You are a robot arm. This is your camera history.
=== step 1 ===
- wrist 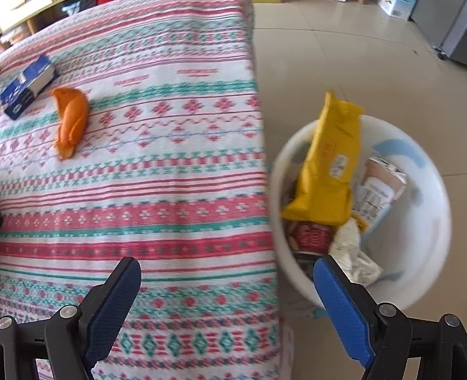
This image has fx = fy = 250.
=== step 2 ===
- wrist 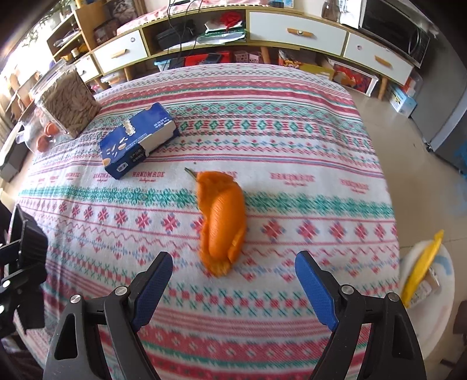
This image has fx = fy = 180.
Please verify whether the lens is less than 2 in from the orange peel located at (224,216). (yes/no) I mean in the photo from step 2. no
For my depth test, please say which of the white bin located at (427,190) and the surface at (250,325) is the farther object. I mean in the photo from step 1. The white bin located at (427,190) is further away.
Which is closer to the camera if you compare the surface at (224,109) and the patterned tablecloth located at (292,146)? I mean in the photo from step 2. The patterned tablecloth located at (292,146), by the look of it.
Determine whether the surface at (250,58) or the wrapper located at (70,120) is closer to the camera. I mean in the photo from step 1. That would be the wrapper located at (70,120).
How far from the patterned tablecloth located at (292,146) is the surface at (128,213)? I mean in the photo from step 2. Roughly 6.8 in.
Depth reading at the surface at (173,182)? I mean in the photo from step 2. It's roughly 6.3 in from the lens.
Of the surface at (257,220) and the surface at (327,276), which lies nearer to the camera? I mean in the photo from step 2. The surface at (327,276) is closer to the camera.
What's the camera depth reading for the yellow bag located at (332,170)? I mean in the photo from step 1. Maybe 8.5 in.
